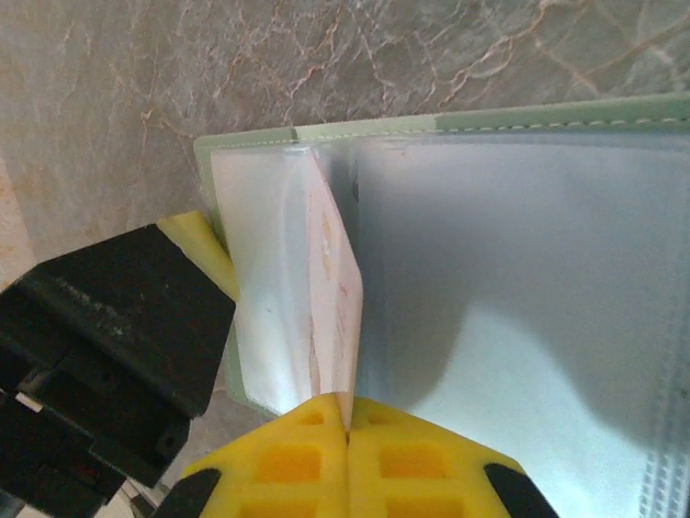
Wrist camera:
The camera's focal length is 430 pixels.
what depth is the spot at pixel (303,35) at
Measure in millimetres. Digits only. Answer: 107
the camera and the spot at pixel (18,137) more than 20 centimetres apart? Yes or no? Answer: yes
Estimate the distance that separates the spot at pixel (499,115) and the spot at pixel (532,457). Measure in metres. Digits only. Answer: 0.070
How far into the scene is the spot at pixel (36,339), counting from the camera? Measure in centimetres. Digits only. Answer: 10.4
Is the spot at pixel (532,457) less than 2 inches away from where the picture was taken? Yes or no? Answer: no
